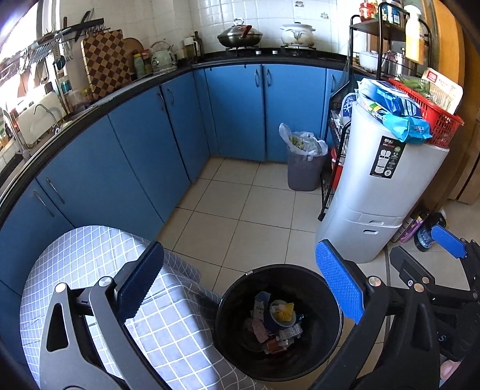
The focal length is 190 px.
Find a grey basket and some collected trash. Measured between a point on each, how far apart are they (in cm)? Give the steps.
Grey basket: at (304, 172), depth ≈ 106.5 cm
Collected trash: at (275, 335), depth ≈ 37.5 cm
Gap in the image plane ≈ 57.8 cm
Depth gap = 106.5 - 37.5 = 69.0 cm
Total distance = √(gap in the image plane² + depth gap²) = √(57.8² + 69.0²) = 90.0 cm
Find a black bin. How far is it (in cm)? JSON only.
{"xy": [290, 283], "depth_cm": 35.6}
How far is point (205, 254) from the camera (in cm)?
93.3
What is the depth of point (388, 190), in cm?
45.3
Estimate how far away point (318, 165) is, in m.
1.009
